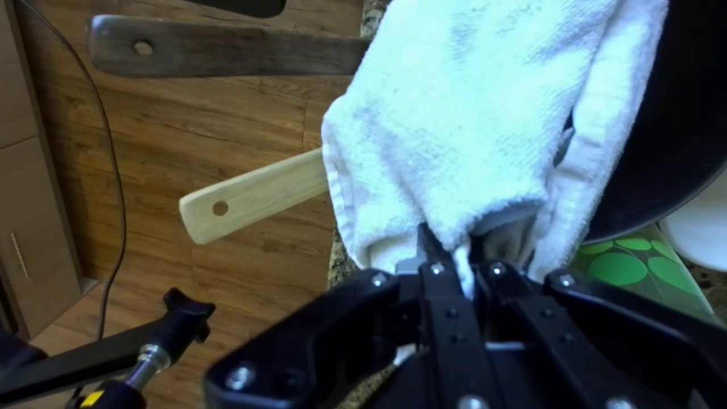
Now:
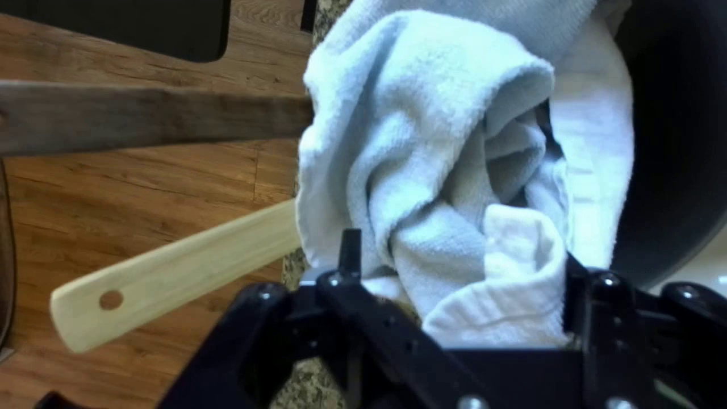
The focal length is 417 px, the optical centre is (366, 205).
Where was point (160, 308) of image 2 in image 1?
[254, 217]
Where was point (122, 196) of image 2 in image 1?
[182, 144]
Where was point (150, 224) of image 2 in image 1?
[209, 170]
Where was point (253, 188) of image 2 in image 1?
[302, 137]
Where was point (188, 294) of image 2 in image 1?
[273, 207]
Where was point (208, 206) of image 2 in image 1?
[260, 154]
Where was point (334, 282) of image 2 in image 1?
on the gripper
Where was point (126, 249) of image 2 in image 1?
[188, 193]
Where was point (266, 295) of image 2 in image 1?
on the gripper
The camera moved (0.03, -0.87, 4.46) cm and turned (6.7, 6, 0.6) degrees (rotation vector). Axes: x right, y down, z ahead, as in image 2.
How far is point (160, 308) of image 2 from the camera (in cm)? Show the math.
Same point in image 1: (254, 217)
Lens distortion: small
Corrected for the turn = (254, 217) rotated by (-6.7, -6, -0.6) degrees = (205, 269)
Shift in x = 205 - 160 = 45 px
Pixels from centre = 205 - 366 = -161 px
Depth = (focal length * move right - pixels from centre * move ahead) / shift = (417 * 0.03 - (-161) * 4.46) / 45 = (12.51 - (-718.06)) / 45 = 730.57 / 45 = 16.2 cm
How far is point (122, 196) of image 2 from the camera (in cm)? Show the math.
Same point in image 1: (182, 144)
Lens distortion: small
Corrected for the turn = (182, 144) rotated by (-6.7, -6, -0.6) degrees = (129, 194)
Shift in x = 129 - 122 = 7 px, too small to triangulate
Depth: about 142.7 cm
